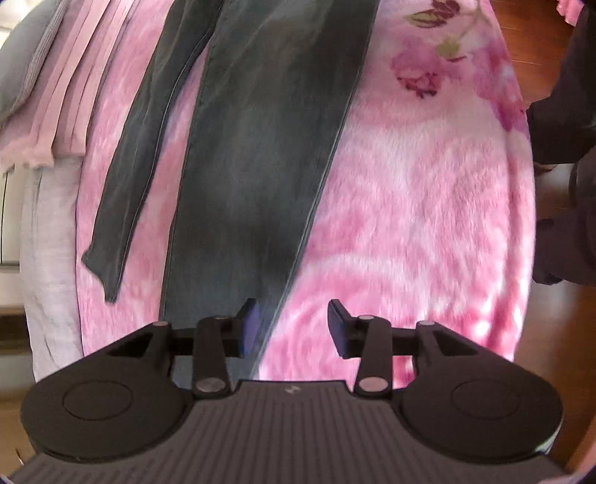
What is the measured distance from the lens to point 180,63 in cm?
28.0

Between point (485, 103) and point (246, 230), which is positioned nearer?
point (485, 103)

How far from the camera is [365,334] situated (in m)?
0.101

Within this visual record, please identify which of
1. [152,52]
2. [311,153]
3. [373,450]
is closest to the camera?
[373,450]

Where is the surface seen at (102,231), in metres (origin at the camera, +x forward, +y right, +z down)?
(0.389, -0.320, -0.017)

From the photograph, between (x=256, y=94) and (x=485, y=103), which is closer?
(x=485, y=103)

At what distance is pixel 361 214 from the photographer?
0.190 meters

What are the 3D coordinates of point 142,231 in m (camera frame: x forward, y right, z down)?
(0.328, -0.198, -0.013)

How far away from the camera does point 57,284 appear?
46.7cm

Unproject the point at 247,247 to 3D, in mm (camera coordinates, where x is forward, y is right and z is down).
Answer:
(222, -36, 5)

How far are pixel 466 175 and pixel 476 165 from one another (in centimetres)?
1.1

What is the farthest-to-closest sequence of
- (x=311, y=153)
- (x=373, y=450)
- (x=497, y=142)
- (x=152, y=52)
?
(x=152, y=52) > (x=311, y=153) > (x=497, y=142) > (x=373, y=450)

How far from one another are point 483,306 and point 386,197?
0.099 m

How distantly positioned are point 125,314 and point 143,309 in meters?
0.071

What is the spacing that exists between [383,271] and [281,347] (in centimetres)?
10.5

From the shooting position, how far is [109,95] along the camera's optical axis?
0.421 m

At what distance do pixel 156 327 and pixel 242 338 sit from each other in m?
0.033

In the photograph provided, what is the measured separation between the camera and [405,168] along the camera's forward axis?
175mm

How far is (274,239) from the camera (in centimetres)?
21.4

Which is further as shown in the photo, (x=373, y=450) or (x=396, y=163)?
(x=396, y=163)

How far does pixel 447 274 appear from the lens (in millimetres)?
158

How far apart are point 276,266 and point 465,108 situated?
0.186 meters

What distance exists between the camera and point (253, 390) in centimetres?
6.0
